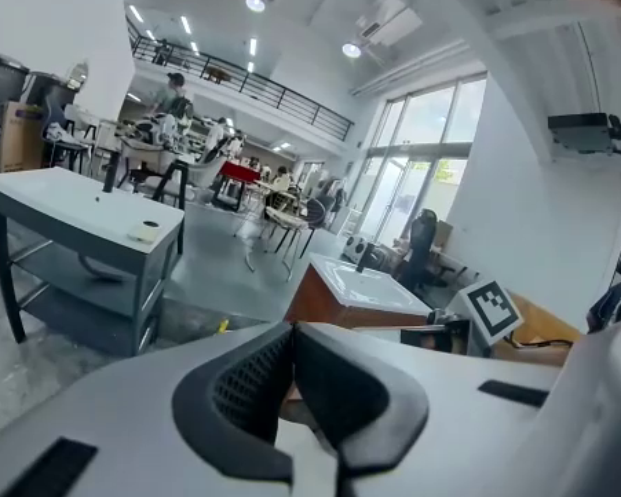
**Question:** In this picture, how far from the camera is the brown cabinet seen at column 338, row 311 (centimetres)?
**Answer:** 84.9

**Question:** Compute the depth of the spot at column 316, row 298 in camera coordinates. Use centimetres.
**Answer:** 100.7

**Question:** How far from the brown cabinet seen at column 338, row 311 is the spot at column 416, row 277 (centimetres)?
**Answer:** 230.4

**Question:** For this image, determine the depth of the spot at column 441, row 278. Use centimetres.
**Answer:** 291.2

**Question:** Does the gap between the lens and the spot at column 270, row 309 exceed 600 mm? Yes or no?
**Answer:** yes

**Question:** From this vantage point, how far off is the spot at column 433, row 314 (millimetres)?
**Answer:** 265

